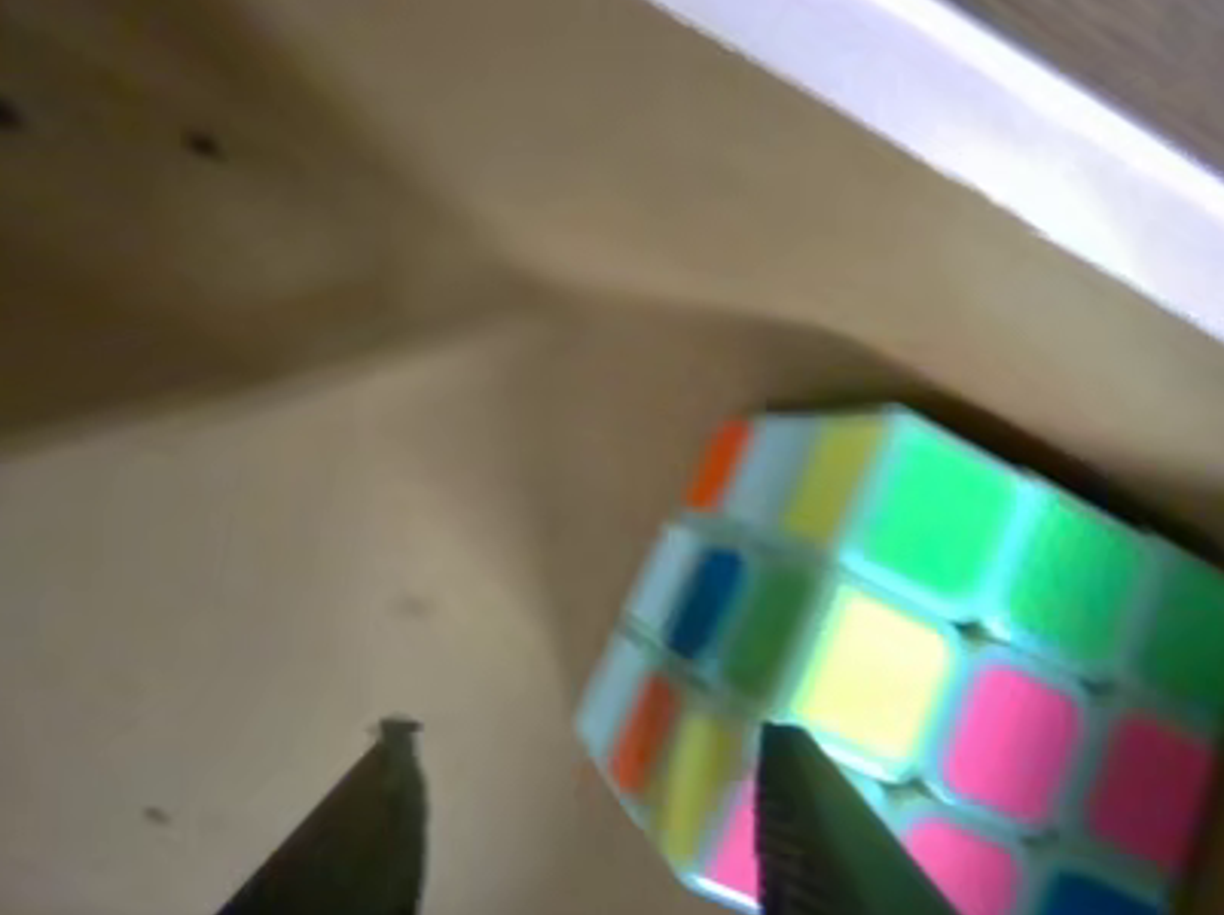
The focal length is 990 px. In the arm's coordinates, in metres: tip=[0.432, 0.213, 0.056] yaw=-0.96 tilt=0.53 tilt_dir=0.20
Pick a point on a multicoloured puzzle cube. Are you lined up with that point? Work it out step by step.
Multicoloured puzzle cube: at (892, 599)
Spot straight below the gripper: (471, 667)
Error right in the picture ≈ 0.038 m
Error up in the picture ≈ 0.016 m
Picture right, in the arm's axes = (cos(yaw), sin(yaw)) = (cos(-0.96), sin(-0.96)) = (0.574, -0.819)
Picture up, in the arm's axes = (-sin(yaw), cos(yaw)) = (0.819, 0.574)
Move = error right * picture right + error up * picture up = 0.038 * (0.574, -0.819) + 0.016 * (0.819, 0.574) = (0.035, -0.022) m
Goal = tip + move = (0.432, 0.213) + (0.035, -0.022) = (0.467, 0.191) m
Length of the move = sqrt(0.035^2 + (-0.022)^2) = 0.041 m
Lined up (within 0.02 m)? 0.041 >= 0.02, so no
